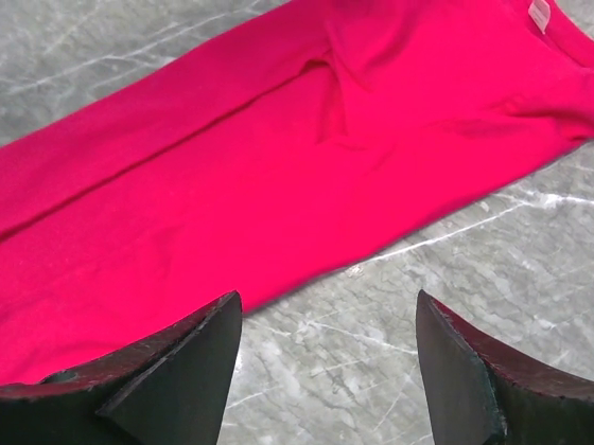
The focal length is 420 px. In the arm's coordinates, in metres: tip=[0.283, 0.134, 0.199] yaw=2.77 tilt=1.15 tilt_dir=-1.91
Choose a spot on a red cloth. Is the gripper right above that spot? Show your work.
Red cloth: pixel (329, 126)
Where the gripper would land: (353, 339)
Error right in the image ≈ -0.021 m
Error up in the image ≈ 0.186 m
Image right, in the arm's axes = (cos(yaw), sin(yaw)) = (cos(2.77), sin(2.77)) = (-0.932, 0.363)
Image up, in the arm's axes = (-sin(yaw), cos(yaw)) = (-0.363, -0.932)
Move = error right × image right + error up × image up = -0.021 × (-0.932, 0.363) + 0.186 × (-0.363, -0.932) = (-0.048, -0.181) m
Goal = tip + move = (0.283, 0.134) + (-0.048, -0.181) = (0.235, -0.047) m
Distance to move = √((-0.048)² + (-0.181)²) = 0.187 m
Lined up (within 0.02 m)? 0.187 ≥ 0.02, so no
